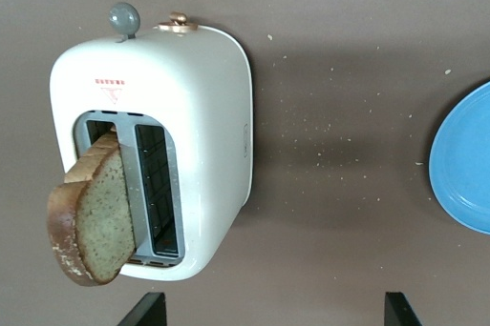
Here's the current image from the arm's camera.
Question: How far up or down in the gripper frame must the TCP shift to be aligned with the bread slice?
Answer: 3 mm up

Question: How far in front of the end effector tip, along its axis, is the toaster?
Answer: 119 mm

Question: how much to move the arm left or right and up or down so it lines up with the toaster
Answer: 86 mm left and 108 mm up

Question: Should the hand be moved left or right to match up with the bread slice?
Answer: Left

Question: Tell me whether the jaws would still fall short of the bread slice once pushed 62 mm along their axis. (Y/N)
Answer: Y

